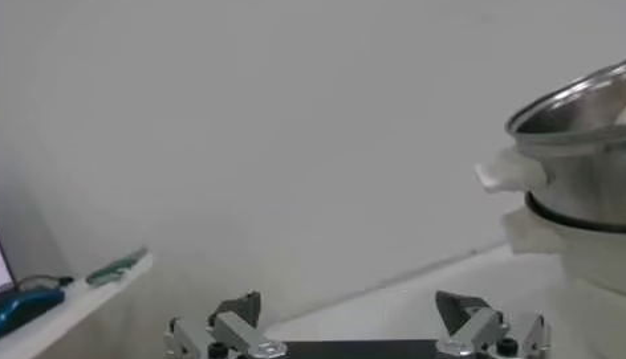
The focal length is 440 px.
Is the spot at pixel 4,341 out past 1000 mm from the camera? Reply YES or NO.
NO
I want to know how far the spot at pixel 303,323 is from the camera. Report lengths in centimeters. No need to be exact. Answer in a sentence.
Measured from the camera, the spot at pixel 303,323 is 70 cm away.
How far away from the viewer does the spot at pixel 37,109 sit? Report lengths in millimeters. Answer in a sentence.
The spot at pixel 37,109 has a depth from the camera of 771 mm.
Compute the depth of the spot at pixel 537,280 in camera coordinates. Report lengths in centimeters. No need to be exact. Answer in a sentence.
The spot at pixel 537,280 lies at roughly 54 cm from the camera.
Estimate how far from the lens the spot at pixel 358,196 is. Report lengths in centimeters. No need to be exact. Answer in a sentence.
The spot at pixel 358,196 is at a depth of 70 cm.
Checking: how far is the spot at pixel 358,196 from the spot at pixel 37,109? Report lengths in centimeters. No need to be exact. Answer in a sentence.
The distance of the spot at pixel 358,196 from the spot at pixel 37,109 is about 58 cm.
